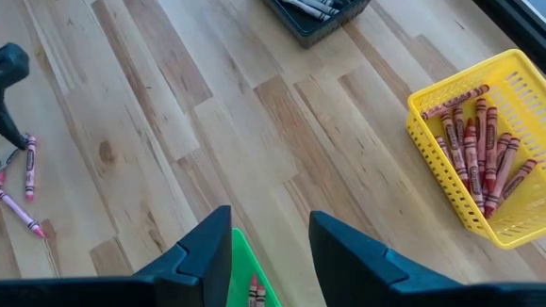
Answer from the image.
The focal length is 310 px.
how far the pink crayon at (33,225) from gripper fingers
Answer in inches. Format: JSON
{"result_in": 15.1}
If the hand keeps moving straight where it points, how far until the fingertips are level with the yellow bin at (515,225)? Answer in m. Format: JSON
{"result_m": 0.142}
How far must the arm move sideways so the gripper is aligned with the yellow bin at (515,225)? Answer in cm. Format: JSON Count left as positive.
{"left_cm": -22.6}
